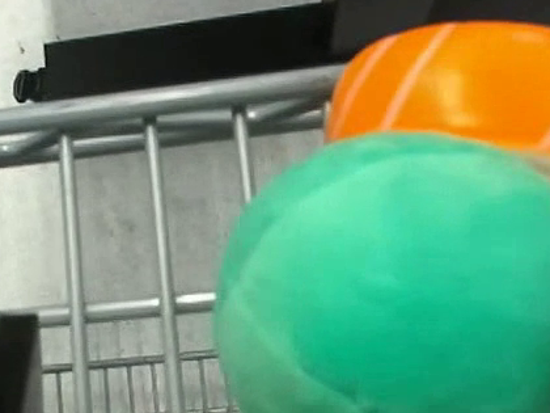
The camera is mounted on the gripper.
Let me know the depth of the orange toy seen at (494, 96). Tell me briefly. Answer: I'd estimate 18.4 cm.
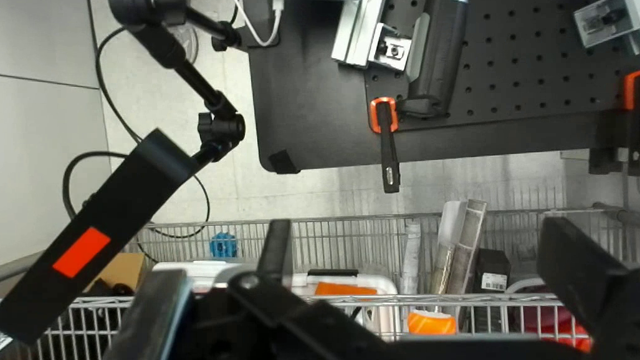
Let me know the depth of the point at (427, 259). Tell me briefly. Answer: I'd estimate 118.9 cm.
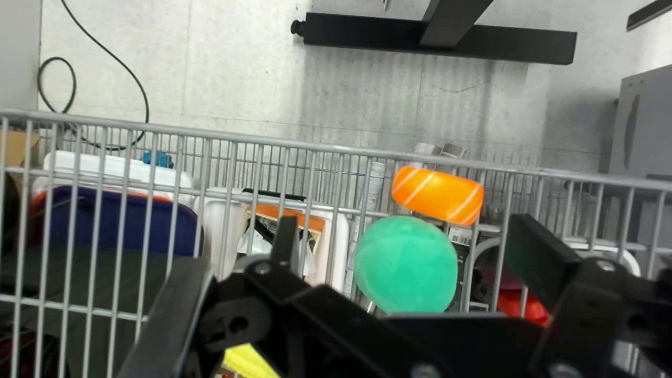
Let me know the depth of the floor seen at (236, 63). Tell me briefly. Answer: I'd estimate 101.3 cm.
